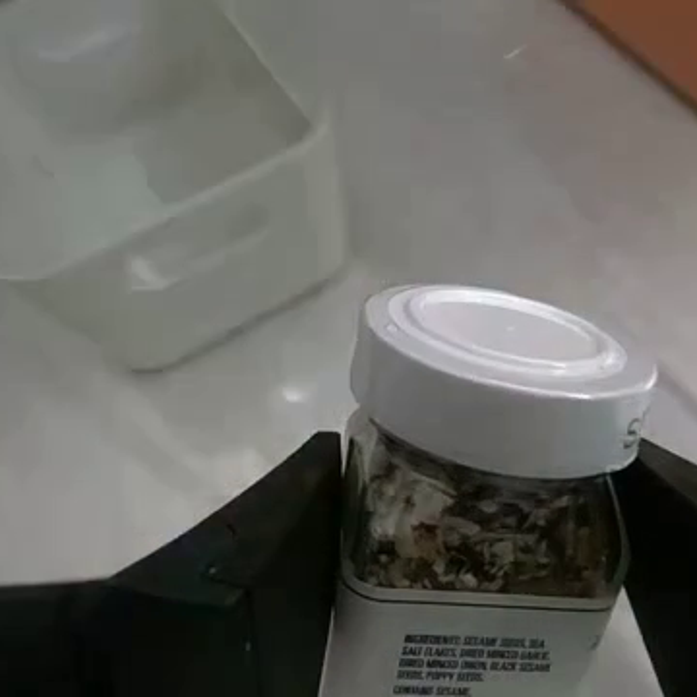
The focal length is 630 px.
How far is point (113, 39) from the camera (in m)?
0.345
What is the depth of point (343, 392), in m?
0.276
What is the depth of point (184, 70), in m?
0.371
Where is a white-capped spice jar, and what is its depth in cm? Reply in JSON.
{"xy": [502, 390], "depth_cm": 7.6}
